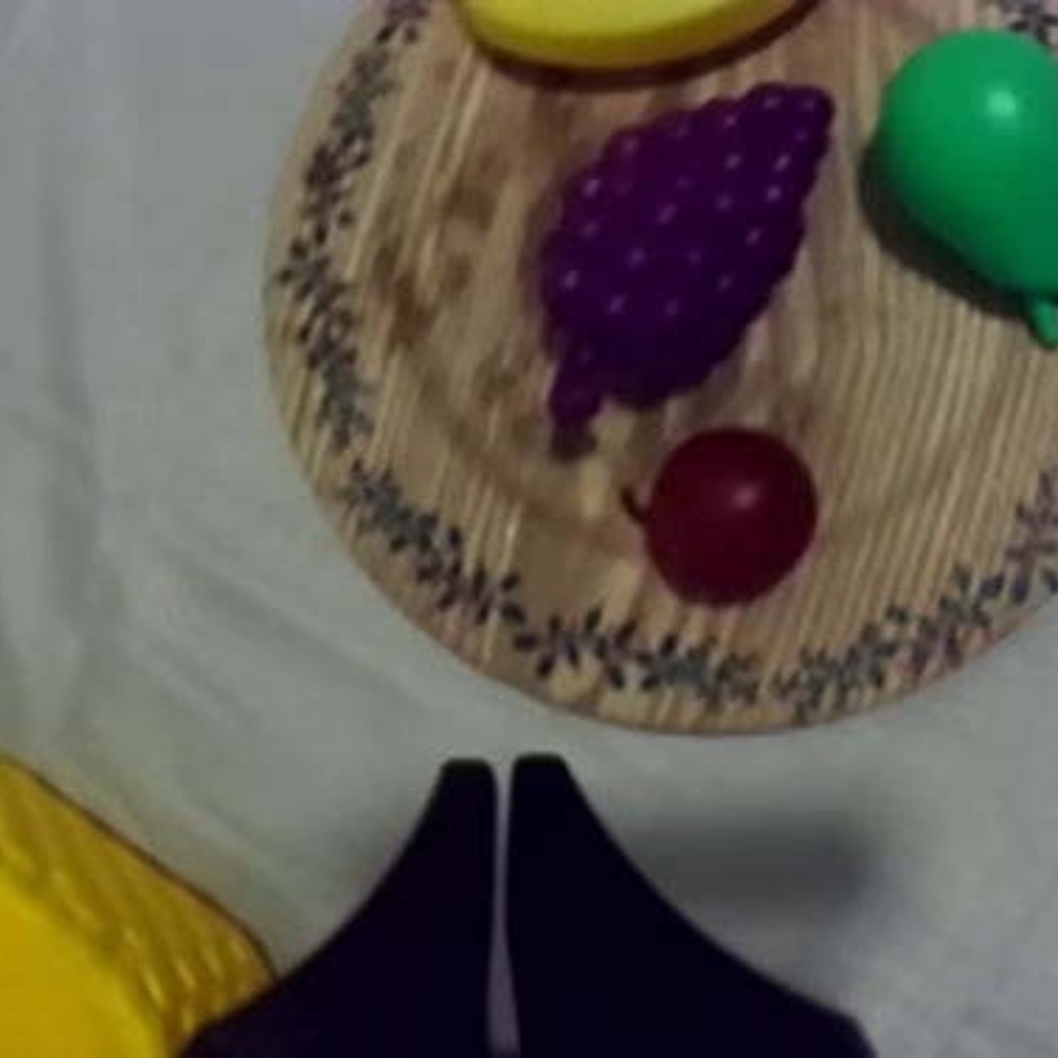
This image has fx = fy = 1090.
the round wooden board distance to camera ... 39.3 cm
the small red fruit width across ... 5.6 cm
